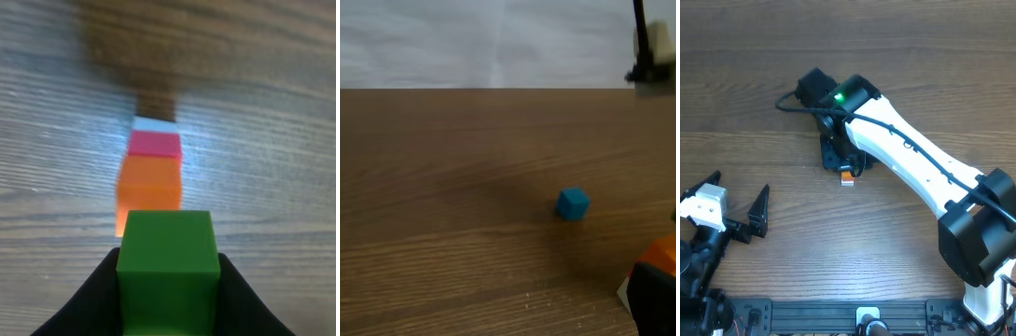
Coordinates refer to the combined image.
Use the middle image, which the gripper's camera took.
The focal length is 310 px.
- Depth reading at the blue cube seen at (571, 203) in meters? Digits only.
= 0.354
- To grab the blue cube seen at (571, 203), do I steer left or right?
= right
